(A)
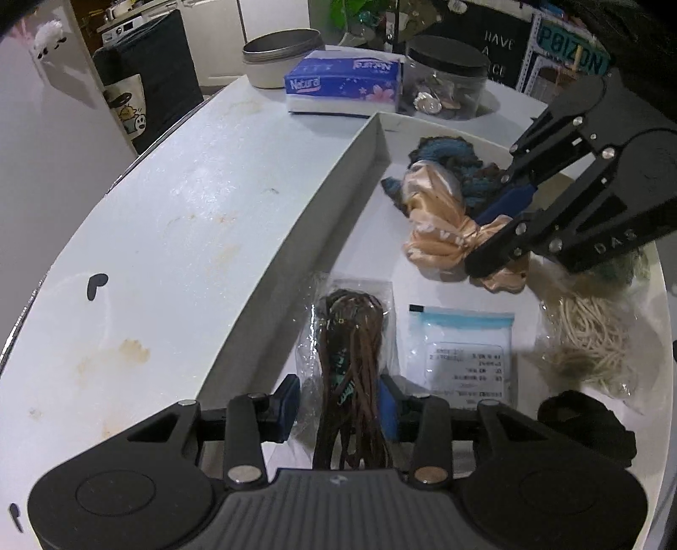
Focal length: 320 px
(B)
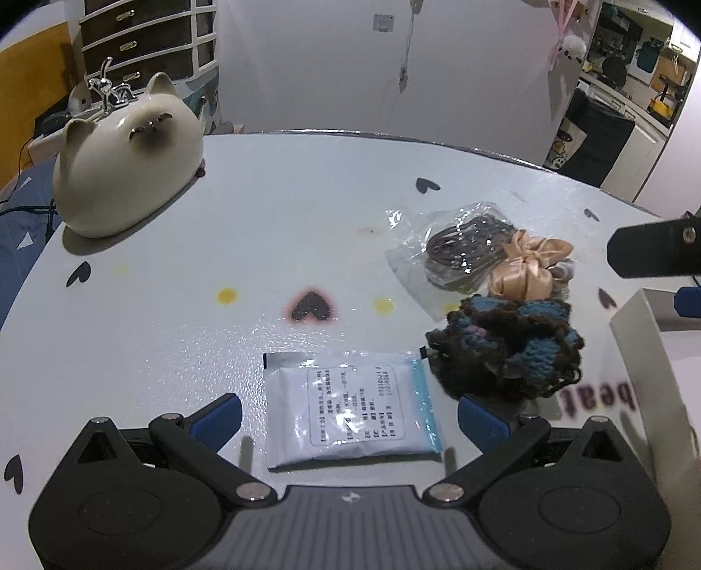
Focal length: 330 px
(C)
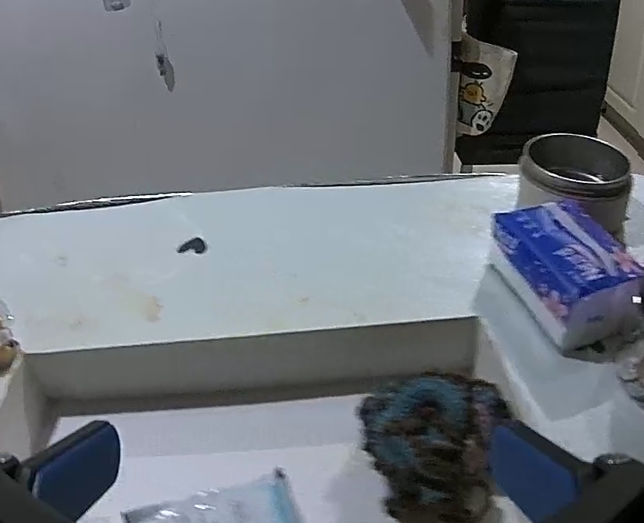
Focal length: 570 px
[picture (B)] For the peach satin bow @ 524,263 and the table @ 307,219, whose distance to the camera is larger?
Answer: the table
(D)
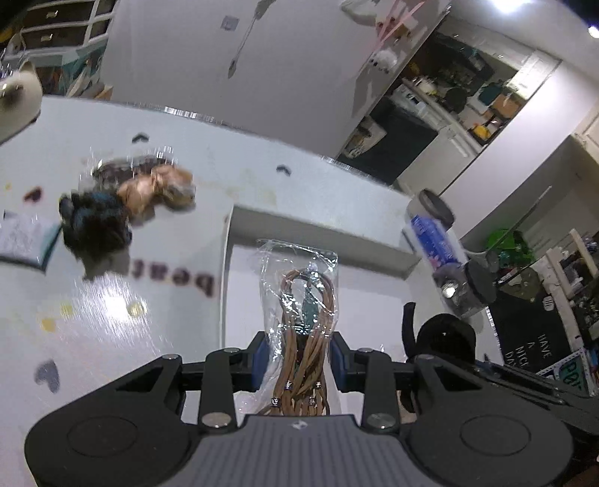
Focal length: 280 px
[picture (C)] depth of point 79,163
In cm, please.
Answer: about 124.4 cm
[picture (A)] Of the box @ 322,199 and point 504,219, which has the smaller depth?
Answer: point 504,219
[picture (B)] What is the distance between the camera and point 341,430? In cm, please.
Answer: about 16.8 cm
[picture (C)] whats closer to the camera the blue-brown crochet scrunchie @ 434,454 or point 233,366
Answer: the blue-brown crochet scrunchie @ 434,454
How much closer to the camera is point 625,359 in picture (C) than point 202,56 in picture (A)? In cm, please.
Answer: 106.8 cm
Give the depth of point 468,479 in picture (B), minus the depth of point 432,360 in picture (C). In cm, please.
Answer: -32.0 cm
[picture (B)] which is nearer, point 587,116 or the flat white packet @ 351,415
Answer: the flat white packet @ 351,415
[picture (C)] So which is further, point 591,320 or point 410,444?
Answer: point 591,320
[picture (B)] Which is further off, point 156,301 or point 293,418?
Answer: point 156,301
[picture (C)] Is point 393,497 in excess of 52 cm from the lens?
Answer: no
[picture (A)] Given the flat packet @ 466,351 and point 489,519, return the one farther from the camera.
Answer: the flat packet @ 466,351
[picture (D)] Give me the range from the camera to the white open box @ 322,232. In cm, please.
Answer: about 36.6 cm
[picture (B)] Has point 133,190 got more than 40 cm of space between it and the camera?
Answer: no
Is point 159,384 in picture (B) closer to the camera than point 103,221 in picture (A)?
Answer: yes
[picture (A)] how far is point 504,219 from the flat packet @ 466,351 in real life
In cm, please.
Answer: about 8.3 cm
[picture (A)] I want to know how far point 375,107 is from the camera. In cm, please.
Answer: about 28.1 cm
